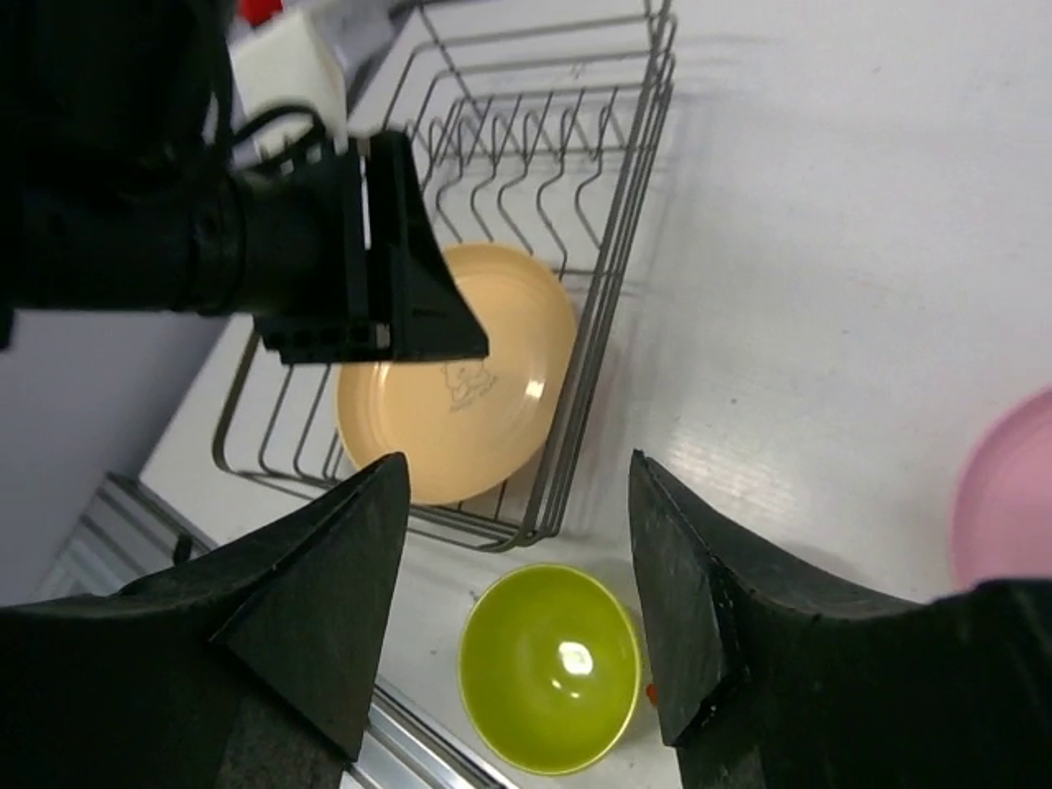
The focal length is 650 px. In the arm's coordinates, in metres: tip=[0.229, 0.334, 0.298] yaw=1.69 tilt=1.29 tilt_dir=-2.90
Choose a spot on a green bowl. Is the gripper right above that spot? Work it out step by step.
Green bowl: at (549, 648)
Where the gripper would land: (725, 583)
Error right in the picture ≈ -0.107 m
Error up in the picture ≈ -0.037 m
Picture right, in the arm's axes = (cos(yaw), sin(yaw)) = (cos(1.69), sin(1.69)) = (-0.119, 0.993)
Picture up, in the arm's axes = (-sin(yaw), cos(yaw)) = (-0.993, -0.119)
Move = error right · picture right + error up · picture up = -0.107 · (-0.119, 0.993) + (-0.037) · (-0.993, -0.119) = (0.049, -0.102) m
New position = tip + move = (0.229, 0.334) + (0.049, -0.102) = (0.278, 0.232) m
Length of the move = √(0.049² + (-0.102)²) = 0.113 m
Lined up (within 0.02 m)? 0.113 ≥ 0.02, so no
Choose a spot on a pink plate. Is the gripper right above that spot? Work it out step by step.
Pink plate: at (1003, 513)
Where the gripper would land: (725, 583)
Error right in the picture ≈ 0.151 m
Error up in the picture ≈ 0.030 m
Picture right, in the arm's axes = (cos(yaw), sin(yaw)) = (cos(1.69), sin(1.69)) = (-0.119, 0.993)
Picture up, in the arm's axes = (-sin(yaw), cos(yaw)) = (-0.993, -0.119)
Move = error right · picture right + error up · picture up = 0.151 · (-0.119, 0.993) + 0.030 · (-0.993, -0.119) = (-0.048, 0.146) m
New position = tip + move = (0.229, 0.334) + (-0.048, 0.146) = (0.181, 0.480) m
Length of the move = √((-0.048)² + 0.146²) = 0.154 m
Lined up (within 0.02 m)? 0.154 ≥ 0.02, so no
